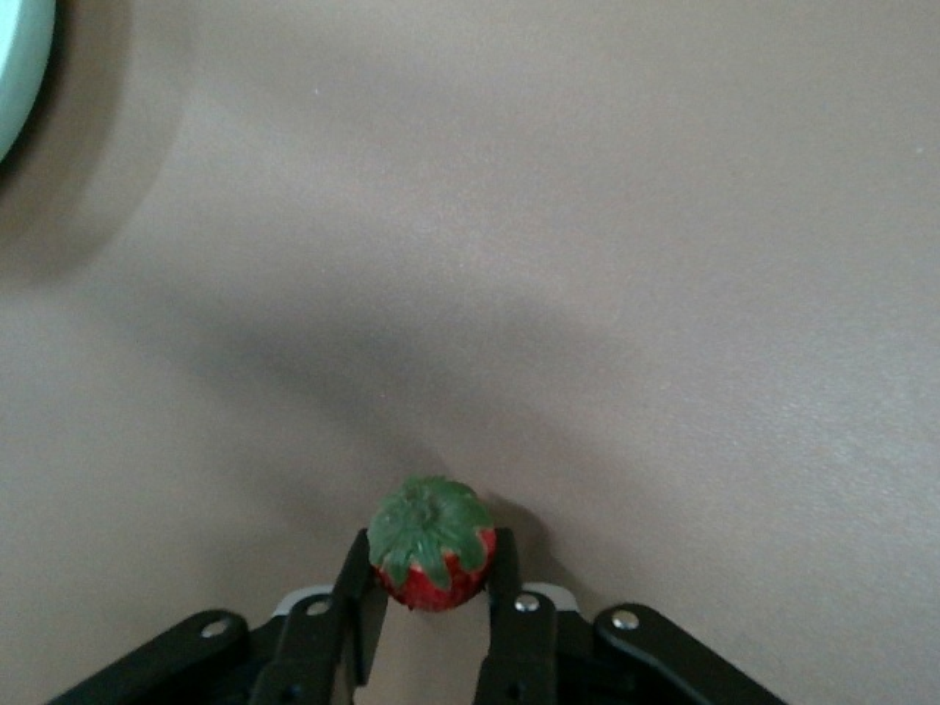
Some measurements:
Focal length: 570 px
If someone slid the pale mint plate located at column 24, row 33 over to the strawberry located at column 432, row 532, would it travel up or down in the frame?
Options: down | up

down

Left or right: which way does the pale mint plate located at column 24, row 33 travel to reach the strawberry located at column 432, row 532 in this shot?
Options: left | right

right

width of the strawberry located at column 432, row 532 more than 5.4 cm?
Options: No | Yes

No

